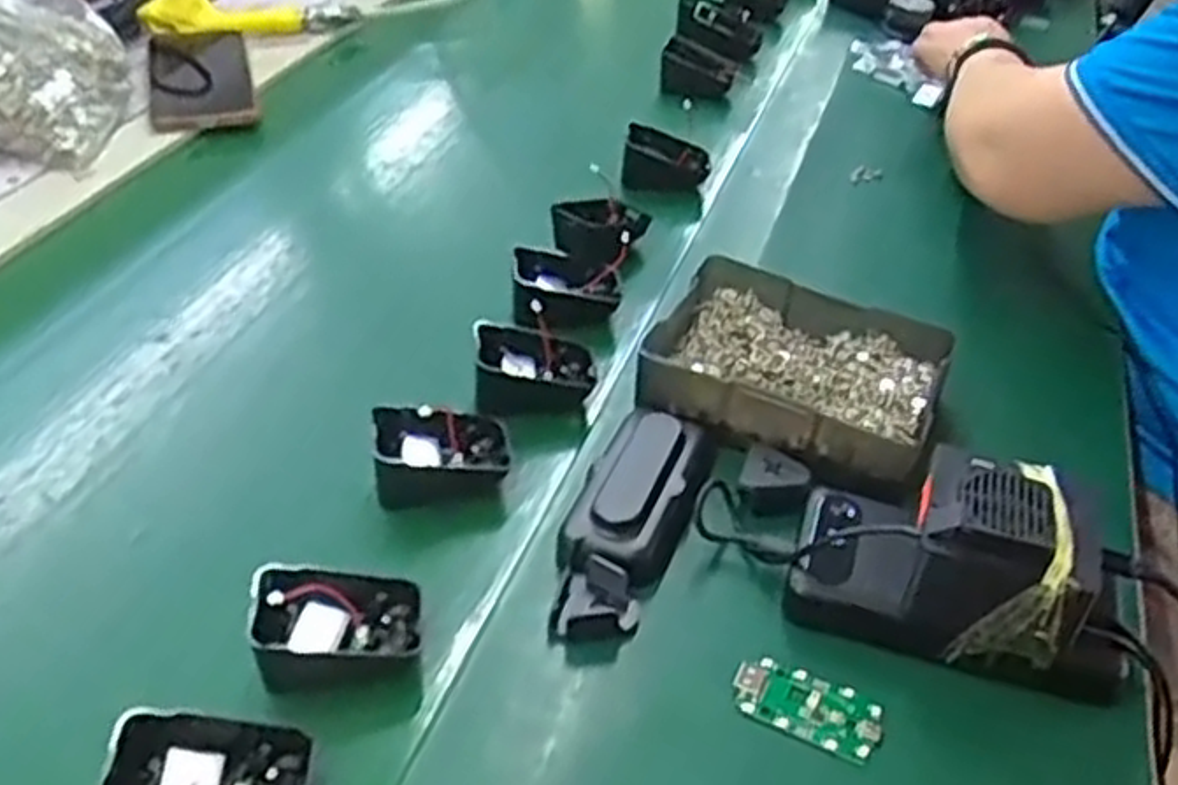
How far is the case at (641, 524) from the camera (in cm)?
53.4
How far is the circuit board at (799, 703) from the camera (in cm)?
47.4
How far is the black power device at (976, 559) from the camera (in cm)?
50.1
